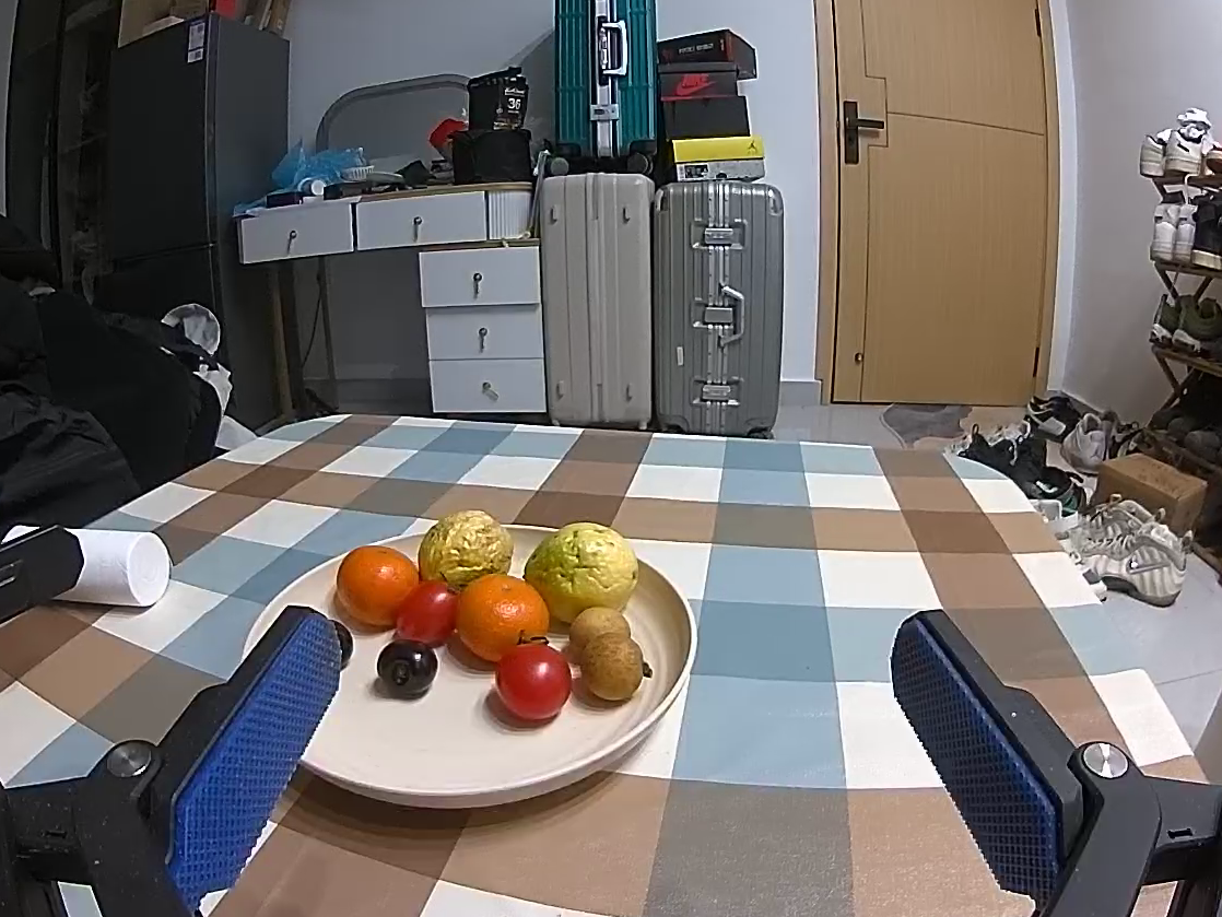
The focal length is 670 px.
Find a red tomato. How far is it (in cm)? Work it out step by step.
Location: (532, 679)
Edge pixels: (495, 681), (572, 681)
Size in the image = 572 - 495 = 77 px
Real size ~ 3.0 cm
Depth = focal length * real size / size in the image = 670 * 3.0 / 77 = 26.1 cm
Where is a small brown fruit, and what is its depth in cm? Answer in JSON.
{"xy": [612, 665], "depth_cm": 25.4}
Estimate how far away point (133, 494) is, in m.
0.606
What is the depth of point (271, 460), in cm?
55.1
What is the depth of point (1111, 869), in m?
0.043
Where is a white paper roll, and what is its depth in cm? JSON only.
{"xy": [126, 571], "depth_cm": 29.3}
